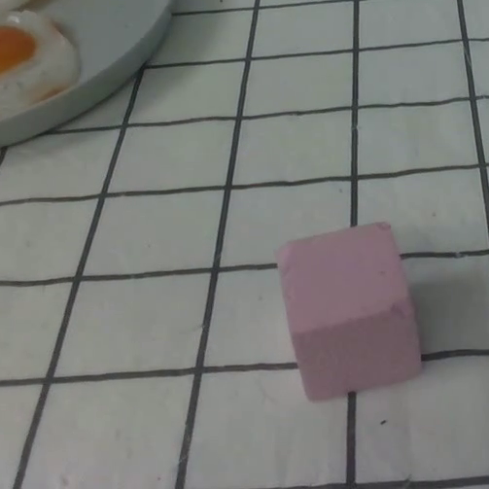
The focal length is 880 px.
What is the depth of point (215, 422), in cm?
26.0
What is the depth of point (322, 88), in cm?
36.9
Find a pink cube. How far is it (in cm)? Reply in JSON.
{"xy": [344, 281], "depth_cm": 24.6}
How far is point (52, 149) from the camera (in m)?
0.36
